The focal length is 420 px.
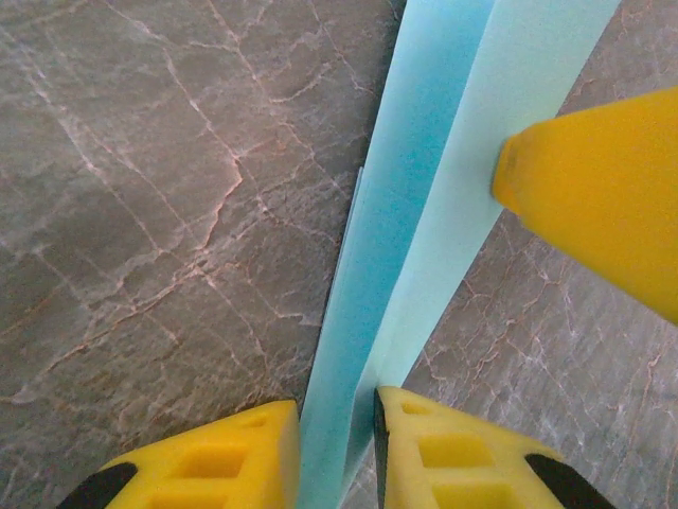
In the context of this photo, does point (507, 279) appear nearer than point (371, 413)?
No

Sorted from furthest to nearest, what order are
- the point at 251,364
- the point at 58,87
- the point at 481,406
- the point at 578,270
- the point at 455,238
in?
1. the point at 578,270
2. the point at 481,406
3. the point at 455,238
4. the point at 251,364
5. the point at 58,87

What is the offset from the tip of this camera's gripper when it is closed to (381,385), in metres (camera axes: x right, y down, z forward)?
(0.010, -0.004, 0.006)

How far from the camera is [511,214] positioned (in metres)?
0.136

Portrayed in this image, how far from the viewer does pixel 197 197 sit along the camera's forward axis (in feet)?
0.262

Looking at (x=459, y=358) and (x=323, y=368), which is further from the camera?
(x=459, y=358)

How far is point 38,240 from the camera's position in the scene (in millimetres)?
66

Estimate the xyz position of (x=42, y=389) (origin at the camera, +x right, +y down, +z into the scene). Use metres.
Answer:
(-0.047, 0.022, 0.067)

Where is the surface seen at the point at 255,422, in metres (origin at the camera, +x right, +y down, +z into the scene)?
(-0.014, 0.030, 0.076)

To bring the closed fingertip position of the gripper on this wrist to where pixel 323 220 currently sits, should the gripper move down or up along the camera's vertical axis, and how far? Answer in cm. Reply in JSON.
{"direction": "up", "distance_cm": 4.3}

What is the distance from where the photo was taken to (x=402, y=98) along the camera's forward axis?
3.85 inches

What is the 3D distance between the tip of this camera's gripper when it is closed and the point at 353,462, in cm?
1.7

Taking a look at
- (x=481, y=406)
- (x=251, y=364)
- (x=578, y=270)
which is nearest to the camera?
(x=251, y=364)

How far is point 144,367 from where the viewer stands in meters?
0.076

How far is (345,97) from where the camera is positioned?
0.321ft

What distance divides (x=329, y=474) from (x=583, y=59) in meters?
0.166

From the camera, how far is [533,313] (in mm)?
145

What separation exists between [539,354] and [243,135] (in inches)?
5.03

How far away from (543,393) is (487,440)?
0.101 m

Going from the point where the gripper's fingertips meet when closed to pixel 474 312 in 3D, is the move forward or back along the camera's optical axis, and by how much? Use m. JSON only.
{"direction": "forward", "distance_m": 0.034}

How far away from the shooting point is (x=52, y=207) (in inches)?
2.63

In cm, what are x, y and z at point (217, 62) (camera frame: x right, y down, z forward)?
(-2.3, -3.8, 8.1)

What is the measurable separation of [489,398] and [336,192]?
86 millimetres

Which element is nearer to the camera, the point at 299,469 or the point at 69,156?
the point at 69,156

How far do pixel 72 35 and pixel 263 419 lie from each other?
0.240 ft

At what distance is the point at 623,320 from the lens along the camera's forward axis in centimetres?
18.6

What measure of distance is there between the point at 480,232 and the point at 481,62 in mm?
46
